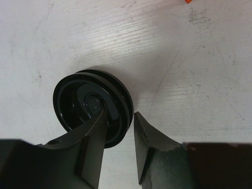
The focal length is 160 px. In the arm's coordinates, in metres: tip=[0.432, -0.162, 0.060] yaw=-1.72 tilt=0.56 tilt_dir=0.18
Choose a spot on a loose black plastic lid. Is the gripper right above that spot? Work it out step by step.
Loose black plastic lid: pixel (75, 100)
Going straight down, the gripper lands at: (120, 112)
Offset right in the image ≈ -0.059 m
Offset up in the image ≈ 0.000 m
Image right, in the arm's axes = (cos(yaw), sin(yaw)) = (cos(-1.72), sin(-1.72)) = (-0.149, -0.989)
Image up, in the arm's axes = (-sin(yaw), cos(yaw)) = (0.989, -0.149)
Move = offset right × image right + offset up × image up = -0.059 × (-0.149, -0.989) + 0.000 × (0.989, -0.149) = (0.009, 0.058) m
Target = tip + move = (0.432, -0.162) + (0.009, 0.058) = (0.441, -0.104) m
Distance to move = √(0.009² + 0.058²) = 0.059 m
Lined up (within 0.02 m)? 0.059 ≥ 0.02, so no
